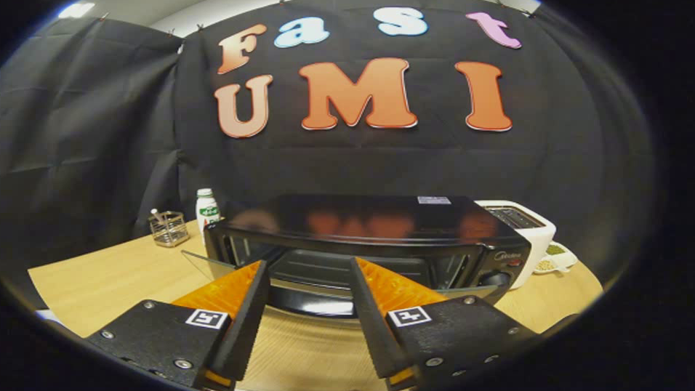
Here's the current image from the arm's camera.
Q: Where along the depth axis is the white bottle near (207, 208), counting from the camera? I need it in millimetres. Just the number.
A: 542
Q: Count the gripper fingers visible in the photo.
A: There are two gripper fingers.
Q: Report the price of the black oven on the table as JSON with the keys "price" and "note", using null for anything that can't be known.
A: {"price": null, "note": "The photo doesn't show what the oven cost, so I can't tell."}
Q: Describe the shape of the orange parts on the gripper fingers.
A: The orange parts are roughly triangular, like wedges.
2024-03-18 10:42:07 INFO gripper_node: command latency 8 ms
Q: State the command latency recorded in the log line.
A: The recorded command latency is 8 ms.
